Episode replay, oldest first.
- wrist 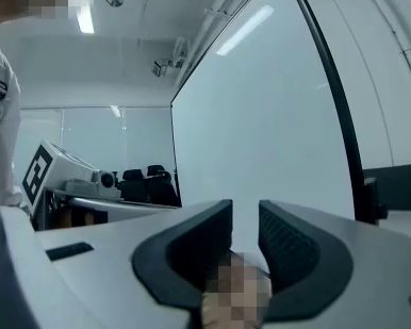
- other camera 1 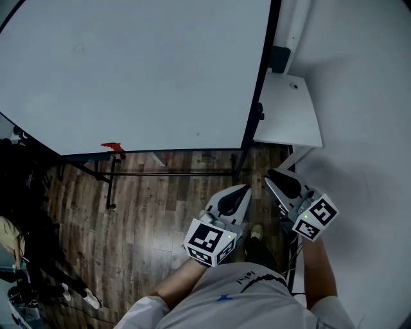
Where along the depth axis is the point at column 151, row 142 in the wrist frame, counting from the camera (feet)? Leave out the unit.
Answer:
10.9
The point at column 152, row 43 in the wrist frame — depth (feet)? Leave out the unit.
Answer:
10.2
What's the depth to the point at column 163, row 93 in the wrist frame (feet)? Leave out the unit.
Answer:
11.0
